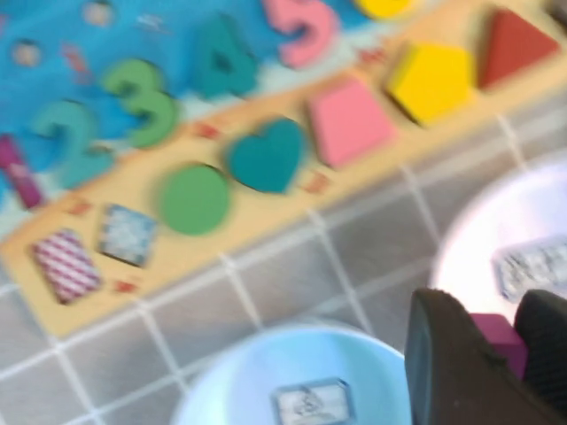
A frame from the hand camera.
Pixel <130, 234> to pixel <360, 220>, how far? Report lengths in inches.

4.4

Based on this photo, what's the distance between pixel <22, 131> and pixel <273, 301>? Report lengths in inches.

5.8

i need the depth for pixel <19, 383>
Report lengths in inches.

11.1

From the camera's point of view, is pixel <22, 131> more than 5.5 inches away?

Yes.

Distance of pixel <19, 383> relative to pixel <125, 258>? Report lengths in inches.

3.5

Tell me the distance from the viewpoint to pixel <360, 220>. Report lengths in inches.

10.4

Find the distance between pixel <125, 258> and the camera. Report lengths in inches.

10.5

